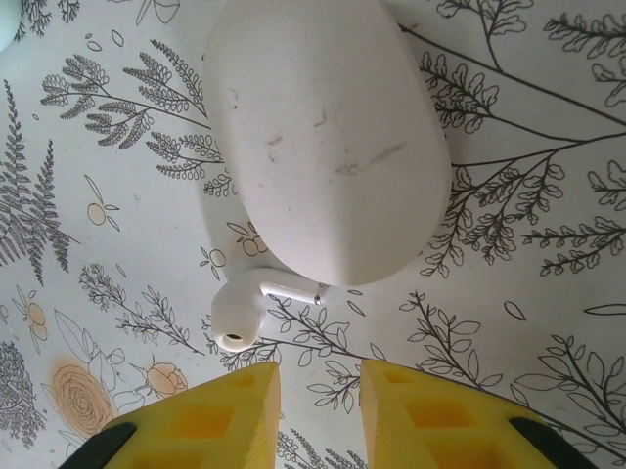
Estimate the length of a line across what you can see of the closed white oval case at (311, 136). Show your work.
Actual span ≈ 3.9 cm
Endpoints: (229, 167), (428, 94)
Span in pixels = √((428 − 229)² + (167 − 94)²) = 212 px
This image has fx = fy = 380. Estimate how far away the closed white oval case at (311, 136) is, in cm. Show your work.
Depth = focal length × actual span ÷ span in pixels = 380 × 3.9 ÷ 212 = 7.0 cm
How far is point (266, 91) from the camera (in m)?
0.068
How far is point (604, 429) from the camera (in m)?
0.083
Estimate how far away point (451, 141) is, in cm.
8.3
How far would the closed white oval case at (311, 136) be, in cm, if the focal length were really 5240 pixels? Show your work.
Depth = focal length × actual span ÷ span in pixels = 5240 × 3.9 ÷ 212 = 96.4 cm
